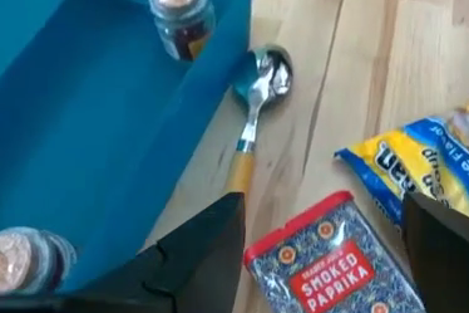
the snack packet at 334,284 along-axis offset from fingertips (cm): 6.1
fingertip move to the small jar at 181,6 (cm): left 7.9, then up 4.5, then forward 17.1
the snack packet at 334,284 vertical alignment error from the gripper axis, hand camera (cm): down 7.6
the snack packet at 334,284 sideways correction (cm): right 1.1
